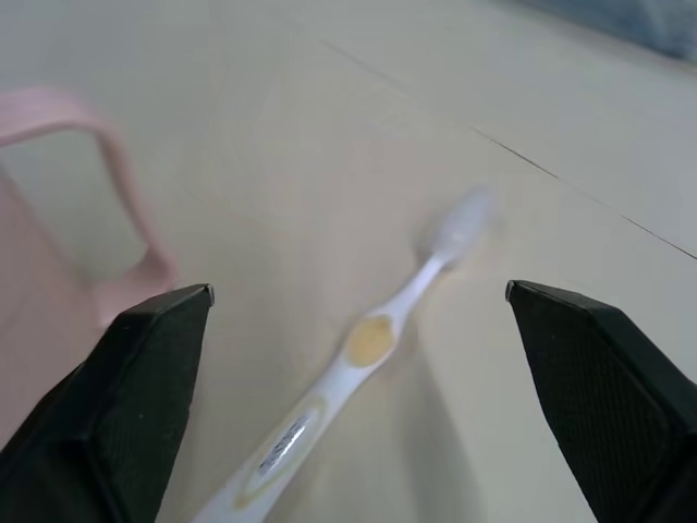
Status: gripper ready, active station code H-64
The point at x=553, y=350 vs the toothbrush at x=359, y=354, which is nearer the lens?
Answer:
The point at x=553, y=350
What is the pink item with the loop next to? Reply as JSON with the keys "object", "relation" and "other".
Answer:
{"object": "pink item with a loop", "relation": "next to", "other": "toothbrush"}
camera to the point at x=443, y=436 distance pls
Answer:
149 millimeters
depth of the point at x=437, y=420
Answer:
152 millimeters
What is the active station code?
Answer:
H-64
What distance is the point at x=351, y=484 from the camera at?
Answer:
140 millimeters
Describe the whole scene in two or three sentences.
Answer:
A white toothbrush with yellowish details lies on a pale surface between two black gripper fingers. A pink item with a loop-shaped handle is at the left, and something blue that looks like cloth is in the top right corner. The picture is a little blurry, and a thin dark line runs across the surface.
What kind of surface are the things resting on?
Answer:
A smooth, pale, off-white surface
